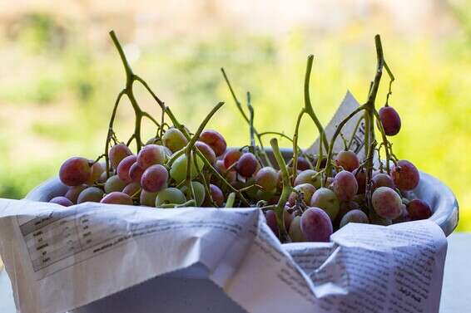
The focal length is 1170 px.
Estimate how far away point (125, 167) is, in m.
0.952
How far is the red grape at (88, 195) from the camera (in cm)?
96.1
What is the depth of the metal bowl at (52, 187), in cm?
97.0
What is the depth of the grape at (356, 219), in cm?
90.6
